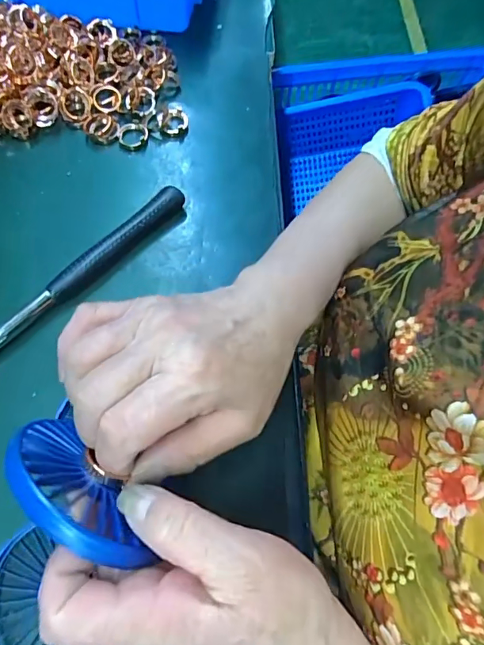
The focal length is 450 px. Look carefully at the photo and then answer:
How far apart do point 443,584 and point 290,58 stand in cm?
170.5

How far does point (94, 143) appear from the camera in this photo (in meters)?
0.40

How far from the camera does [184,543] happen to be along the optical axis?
0.555 ft

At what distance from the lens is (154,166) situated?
0.39 meters

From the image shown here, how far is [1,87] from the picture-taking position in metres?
0.38

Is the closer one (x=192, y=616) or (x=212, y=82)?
(x=192, y=616)

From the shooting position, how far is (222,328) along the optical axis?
211 millimetres

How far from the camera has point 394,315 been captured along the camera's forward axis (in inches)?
9.21

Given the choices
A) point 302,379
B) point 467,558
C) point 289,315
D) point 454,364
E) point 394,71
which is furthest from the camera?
point 394,71

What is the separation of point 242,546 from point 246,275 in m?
0.14

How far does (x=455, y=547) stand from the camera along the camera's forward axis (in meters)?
0.19

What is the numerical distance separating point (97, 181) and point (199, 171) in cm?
9.1

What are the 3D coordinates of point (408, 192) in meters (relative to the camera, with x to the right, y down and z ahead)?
(0.112, -0.090, 0.320)

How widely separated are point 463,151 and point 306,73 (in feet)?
2.59

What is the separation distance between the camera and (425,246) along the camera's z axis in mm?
238

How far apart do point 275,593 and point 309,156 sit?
2.943ft

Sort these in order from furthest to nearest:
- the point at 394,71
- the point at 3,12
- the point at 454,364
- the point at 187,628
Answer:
1. the point at 394,71
2. the point at 3,12
3. the point at 454,364
4. the point at 187,628

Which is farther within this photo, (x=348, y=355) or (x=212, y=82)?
(x=212, y=82)

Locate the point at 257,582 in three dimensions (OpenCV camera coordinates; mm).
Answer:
(5, 94, 170)

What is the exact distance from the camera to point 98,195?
1.273ft

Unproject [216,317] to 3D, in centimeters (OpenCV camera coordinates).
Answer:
(-1.3, -0.3, 21.7)

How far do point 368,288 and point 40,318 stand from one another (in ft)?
0.74

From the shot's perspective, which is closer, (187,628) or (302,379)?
(187,628)
